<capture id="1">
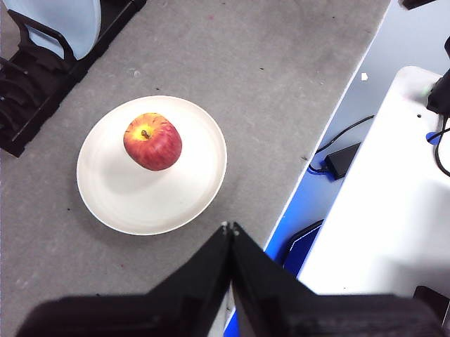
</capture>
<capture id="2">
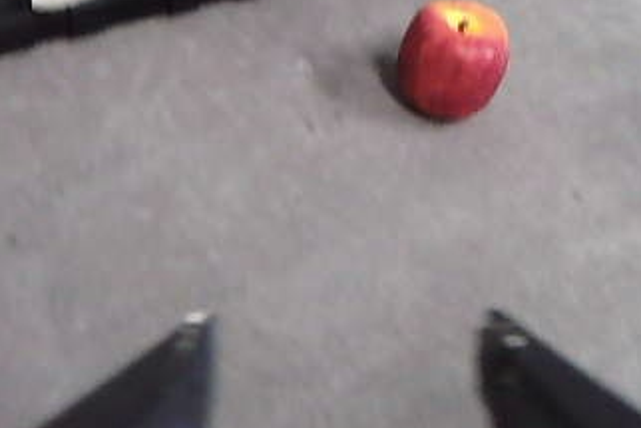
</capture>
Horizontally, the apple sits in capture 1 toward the left.
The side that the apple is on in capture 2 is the right.
